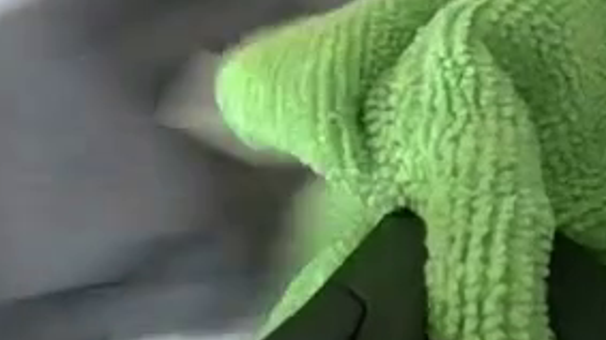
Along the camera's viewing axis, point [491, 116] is 8.6 centimetres out.
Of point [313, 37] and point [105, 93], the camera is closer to point [313, 37].
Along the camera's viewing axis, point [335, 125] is 10.3 centimetres out.
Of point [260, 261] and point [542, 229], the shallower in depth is point [542, 229].
